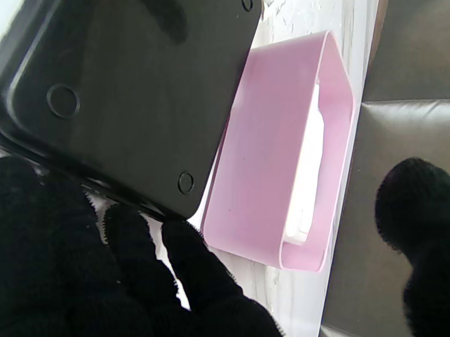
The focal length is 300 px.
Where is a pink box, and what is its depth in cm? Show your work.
Location: (258, 157)
Opposite edges: (259, 262), (309, 35)
Size in pixels = sqrt((309 - 259)^2 + (262 - 35)^2) = 232 px
Real size: about 15.6 cm
Depth = focal length * real size / size in pixels = 300 * 15.6 / 232 = 20.2 cm
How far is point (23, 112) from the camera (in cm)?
9.3
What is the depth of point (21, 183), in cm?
8.9
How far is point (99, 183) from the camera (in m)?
0.12
